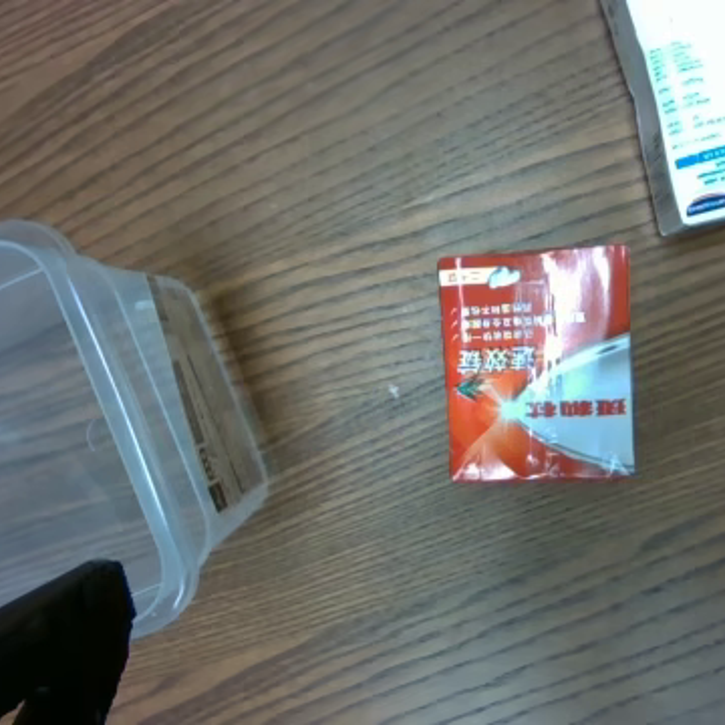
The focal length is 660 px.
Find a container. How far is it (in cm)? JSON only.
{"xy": [27, 431], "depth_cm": 30.9}
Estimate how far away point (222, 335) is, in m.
0.293
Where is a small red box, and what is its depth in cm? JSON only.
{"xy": [538, 303], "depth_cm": 24.3}
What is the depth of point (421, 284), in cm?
27.9
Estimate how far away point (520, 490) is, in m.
0.280
